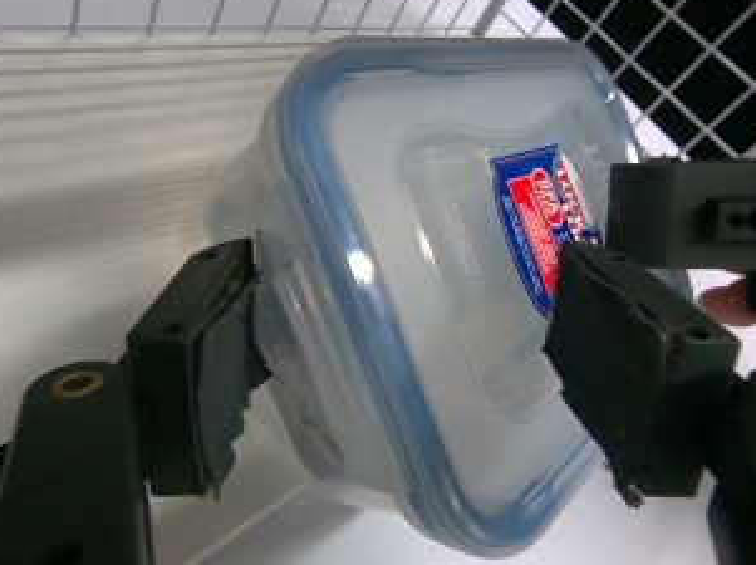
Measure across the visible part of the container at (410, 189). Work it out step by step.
Physical size ≈ 7.6 cm
Edge pixels: (382, 489), (442, 41)
Apparent size = √((442 − 382)² + (489 − 41)²) = 452 px
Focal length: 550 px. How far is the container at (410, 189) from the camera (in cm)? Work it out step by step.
Depth = focal length × physical size / apparent size = 550 × 7.6 / 452 = 9.2 cm
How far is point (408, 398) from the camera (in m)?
0.076
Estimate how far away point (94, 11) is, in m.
0.184
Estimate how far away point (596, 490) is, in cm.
18.1
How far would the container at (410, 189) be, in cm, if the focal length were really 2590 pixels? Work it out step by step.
Depth = focal length × physical size / apparent size = 2590 × 7.6 / 452 = 43.5 cm
